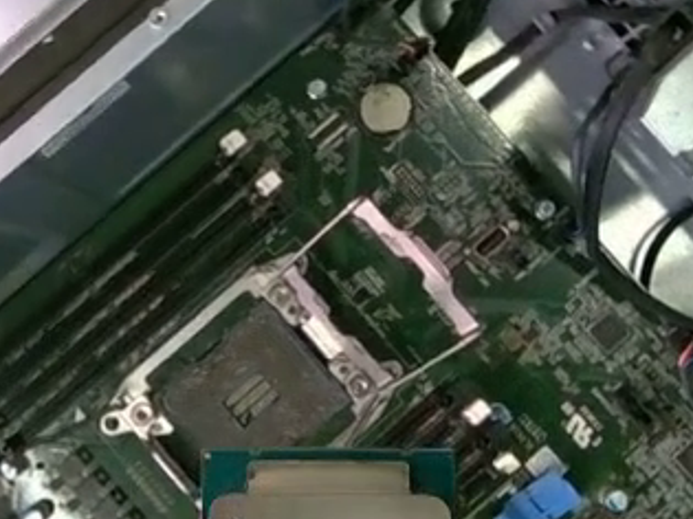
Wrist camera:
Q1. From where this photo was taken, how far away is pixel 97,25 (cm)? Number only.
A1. 18.9

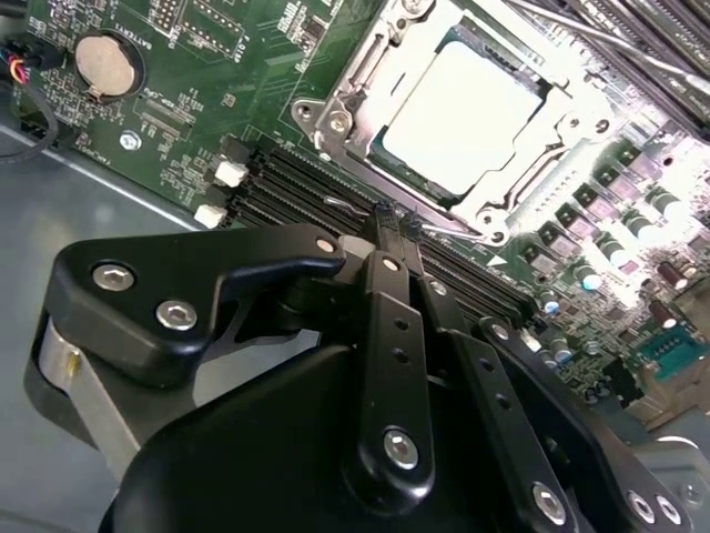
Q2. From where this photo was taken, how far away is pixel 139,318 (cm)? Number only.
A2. 6.8

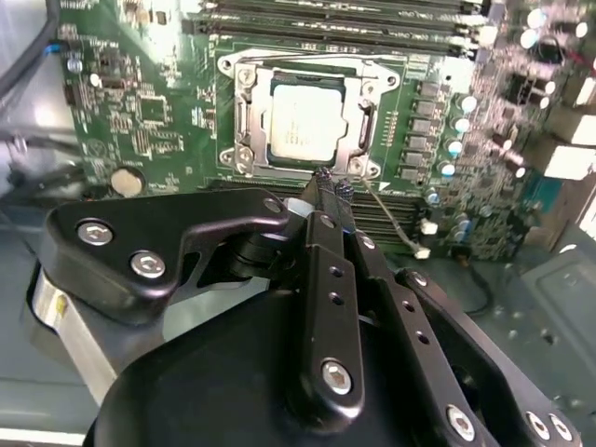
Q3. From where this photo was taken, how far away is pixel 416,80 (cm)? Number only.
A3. 20.9

